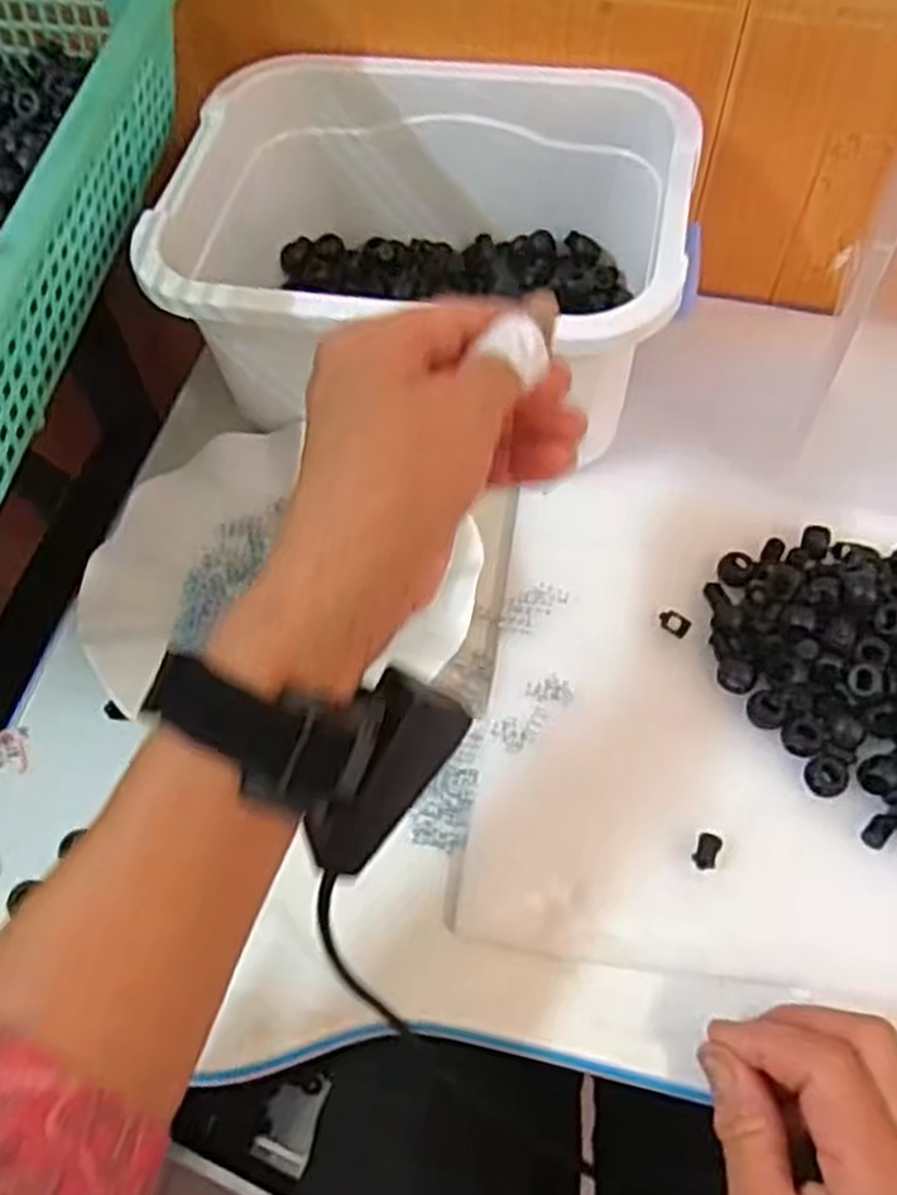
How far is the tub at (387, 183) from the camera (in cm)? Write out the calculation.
Opposite edges: (129, 261), (688, 261)
Real size ≈ 29.5 cm
Size in pixels = 688 - 129 = 559 px
Focal length ≈ 940 px
Depth = focal length · real size / size in pixels = 940 · 29.5 / 559 = 49.6 cm
